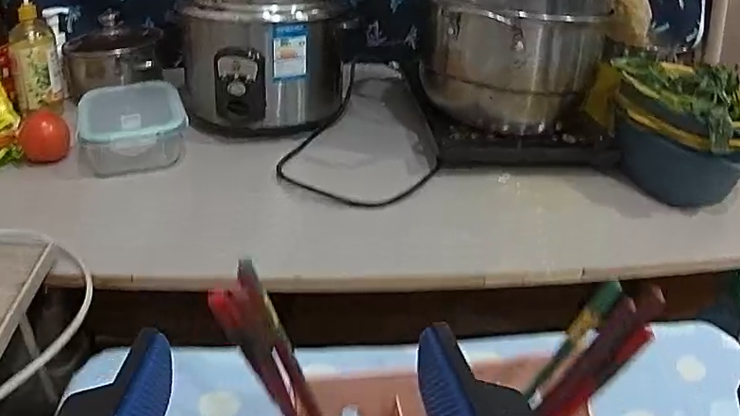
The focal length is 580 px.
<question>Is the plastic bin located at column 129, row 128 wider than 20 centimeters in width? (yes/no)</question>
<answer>No.</answer>
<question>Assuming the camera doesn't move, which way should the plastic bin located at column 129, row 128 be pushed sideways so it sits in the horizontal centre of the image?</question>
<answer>right</answer>
